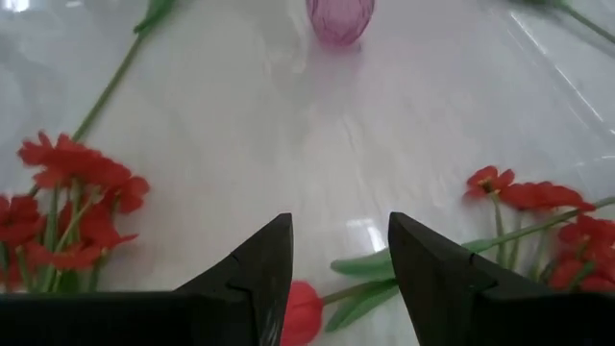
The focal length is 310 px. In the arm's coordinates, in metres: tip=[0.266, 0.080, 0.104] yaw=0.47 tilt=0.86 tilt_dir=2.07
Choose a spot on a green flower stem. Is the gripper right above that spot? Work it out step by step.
Green flower stem: pixel (359, 288)
Spot straight below the gripper: (333, 281)
Offset right in the image ≈ 0.017 m
Offset up in the image ≈ -0.004 m
Image right, in the arm's axes = (cos(yaw), sin(yaw)) = (cos(0.47), sin(0.47)) = (0.892, 0.453)
Image up, in the arm's axes = (-sin(yaw), cos(yaw)) = (-0.453, 0.892)
Move = offset right × image right + offset up × image up = 0.017 × (0.892, 0.453) + (-0.004) × (-0.453, 0.892) = (0.017, 0.004) m
Target = tip + move = (0.266, 0.080) + (0.017, 0.004) = (0.283, 0.084) m
Length of the move = √(0.017² + 0.004²) = 0.017 m
Lined up (within 0.02 m)? 0.017 < 0.02, so yes
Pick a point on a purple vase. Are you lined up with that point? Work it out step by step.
Purple vase: pixel (340, 17)
Spot straight below the gripper: (333, 281)
Offset right in the image ≈ 0.011 m
Offset up in the image ≈ 0.201 m
Image right, in the arm's axes = (cos(yaw), sin(yaw)) = (cos(0.47), sin(0.47)) = (0.892, 0.453)
Image up, in the arm's axes = (-sin(yaw), cos(yaw)) = (-0.453, 0.892)
Move = offset right × image right + offset up × image up = 0.011 × (0.892, 0.453) + 0.201 × (-0.453, 0.892) = (-0.081, 0.184) m
Target = tip + move = (0.266, 0.080) + (-0.081, 0.184) = (0.185, 0.264) m
Length of the move = √((-0.081)² + 0.184²) = 0.201 m
Lined up (within 0.02 m)? 0.201 ≥ 0.02, so no
